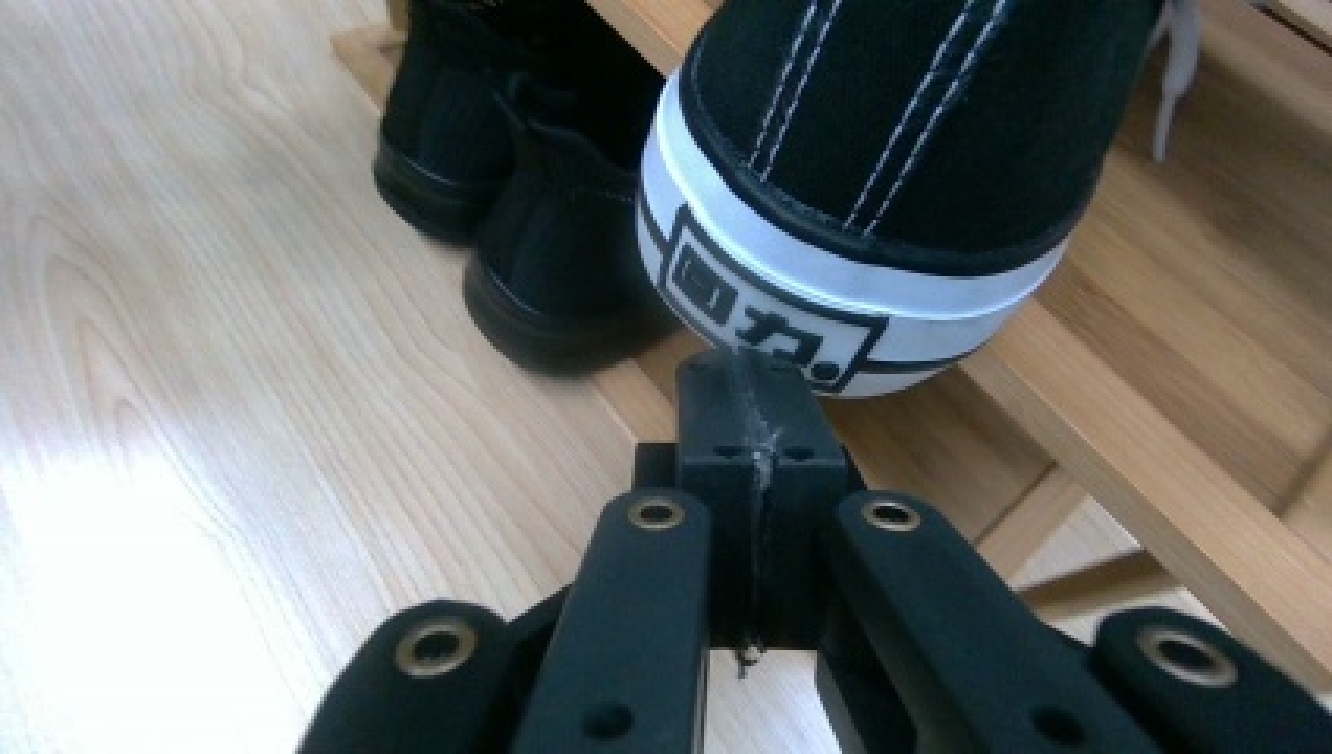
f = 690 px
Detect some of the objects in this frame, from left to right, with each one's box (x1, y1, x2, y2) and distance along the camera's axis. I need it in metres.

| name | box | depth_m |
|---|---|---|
| black shoe | [374, 0, 600, 242] | 0.303 |
| black shoe | [465, 28, 675, 371] | 0.278 |
| wooden shoe rack | [591, 0, 1332, 694] | 0.135 |

